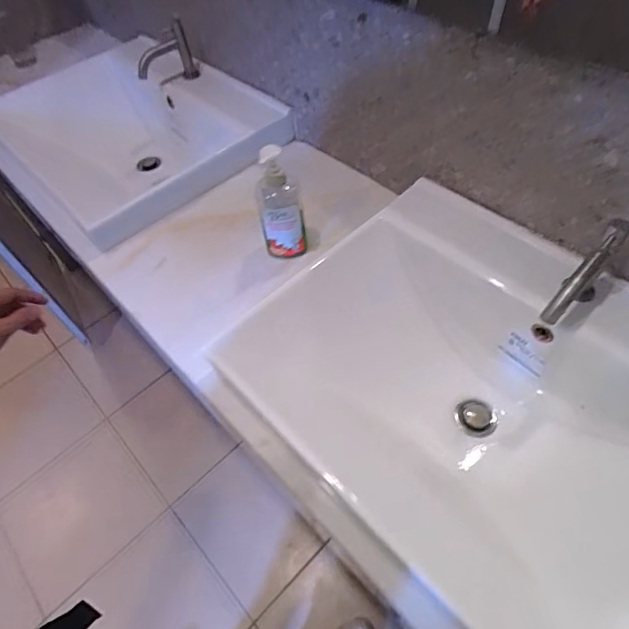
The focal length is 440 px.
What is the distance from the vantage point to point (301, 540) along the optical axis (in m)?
1.259

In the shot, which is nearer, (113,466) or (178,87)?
(178,87)

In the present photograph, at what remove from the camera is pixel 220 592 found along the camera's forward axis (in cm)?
118.8

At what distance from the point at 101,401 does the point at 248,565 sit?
0.783 meters

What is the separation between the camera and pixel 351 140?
871 mm

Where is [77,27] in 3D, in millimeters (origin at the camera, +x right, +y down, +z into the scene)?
(-689, -833, 1279)

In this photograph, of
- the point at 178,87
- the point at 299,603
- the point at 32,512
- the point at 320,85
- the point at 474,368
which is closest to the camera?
the point at 474,368

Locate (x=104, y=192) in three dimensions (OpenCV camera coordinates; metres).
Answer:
(-0.536, -0.312, 1.122)

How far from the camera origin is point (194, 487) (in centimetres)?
135.4

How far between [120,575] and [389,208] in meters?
1.219

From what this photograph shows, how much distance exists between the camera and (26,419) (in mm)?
1566

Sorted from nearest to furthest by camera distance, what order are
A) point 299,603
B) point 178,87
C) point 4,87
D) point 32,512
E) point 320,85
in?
point 320,85, point 178,87, point 299,603, point 4,87, point 32,512

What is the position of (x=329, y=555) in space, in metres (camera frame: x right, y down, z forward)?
(0.041, 0.672, 1.230)

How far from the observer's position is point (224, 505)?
1329 mm

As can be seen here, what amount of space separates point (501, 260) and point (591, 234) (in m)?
0.120

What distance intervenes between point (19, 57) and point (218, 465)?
138.9 centimetres

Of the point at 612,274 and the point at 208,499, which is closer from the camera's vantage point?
the point at 612,274

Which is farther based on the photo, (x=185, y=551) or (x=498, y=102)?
(x=185, y=551)

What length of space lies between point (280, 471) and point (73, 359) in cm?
139.4

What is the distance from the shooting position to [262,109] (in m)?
0.985

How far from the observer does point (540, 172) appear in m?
0.605

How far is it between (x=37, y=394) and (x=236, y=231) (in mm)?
1229

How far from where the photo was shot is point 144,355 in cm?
163.7
